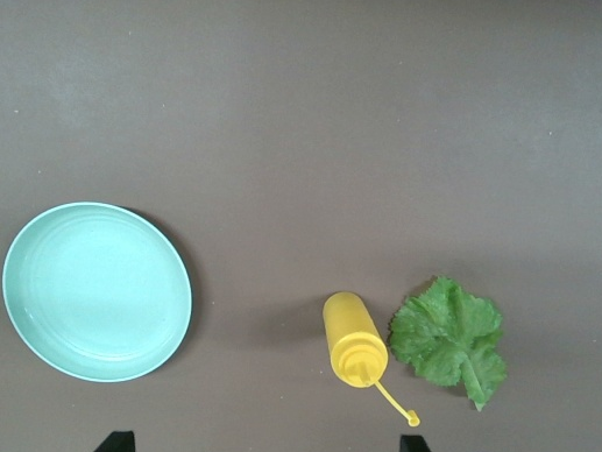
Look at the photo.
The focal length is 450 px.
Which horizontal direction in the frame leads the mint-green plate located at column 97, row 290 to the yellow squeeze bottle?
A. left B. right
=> B
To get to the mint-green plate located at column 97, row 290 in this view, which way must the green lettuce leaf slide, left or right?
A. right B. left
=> B
